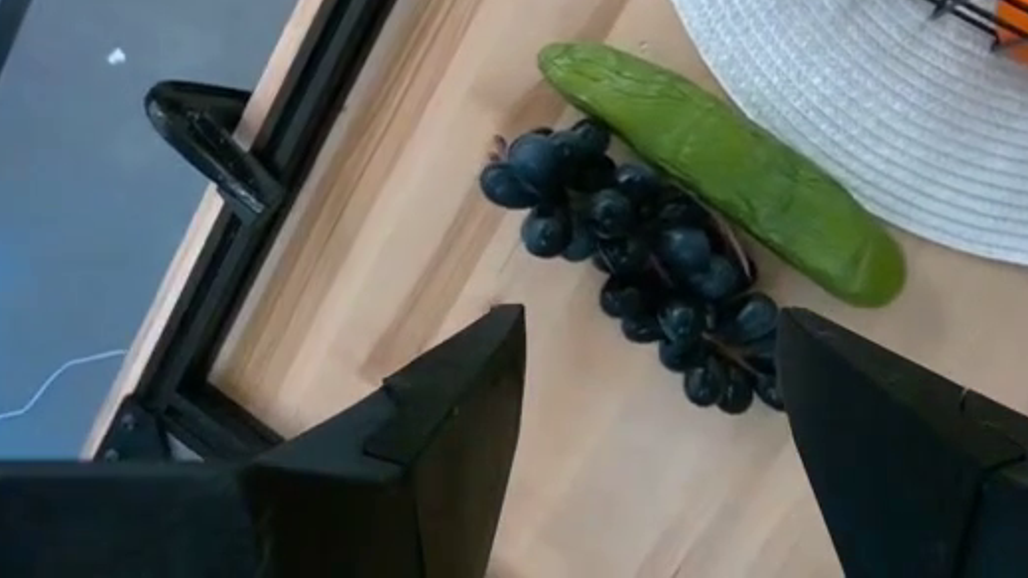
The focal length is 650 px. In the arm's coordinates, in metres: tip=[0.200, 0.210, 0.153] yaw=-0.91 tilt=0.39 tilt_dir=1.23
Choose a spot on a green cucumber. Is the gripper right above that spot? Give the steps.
Green cucumber: at (753, 179)
Where the gripper would land: (710, 269)
Gap right in the picture ≈ 0.015 m
Gap up in the picture ≈ 0.033 m
Picture right, in the arm's axes = (cos(yaw), sin(yaw)) = (cos(-0.91), sin(-0.91)) = (0.614, -0.790)
Picture up, in the arm's axes = (-sin(yaw), cos(yaw)) = (0.790, 0.614)
Move = gap right × picture right + gap up × picture up = 0.015 × (0.614, -0.790) + 0.033 × (0.790, 0.614) = (0.035, 0.008) m
Goal = tip + move = (0.200, 0.210) + (0.035, 0.008) = (0.235, 0.218) m
Length of the move = √(0.035² + 0.008²) = 0.036 m
Lined up (within 0.02 m)? 0.036 ≥ 0.02, so no
